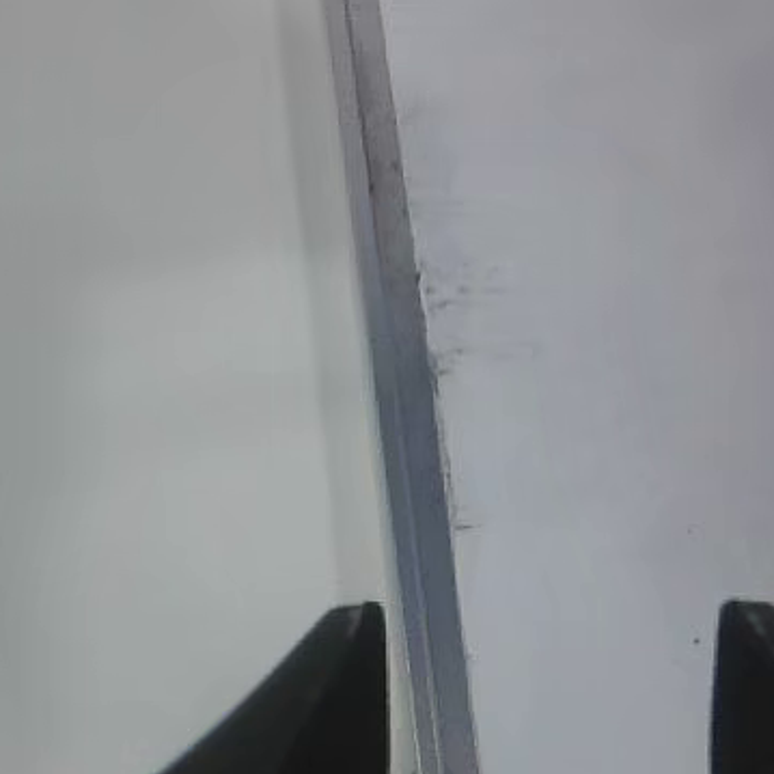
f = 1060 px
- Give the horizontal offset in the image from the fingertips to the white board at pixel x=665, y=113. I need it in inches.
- Right 1.6 in
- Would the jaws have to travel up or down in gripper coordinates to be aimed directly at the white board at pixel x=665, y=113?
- Up
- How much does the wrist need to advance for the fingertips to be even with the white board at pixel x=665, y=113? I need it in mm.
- 266 mm
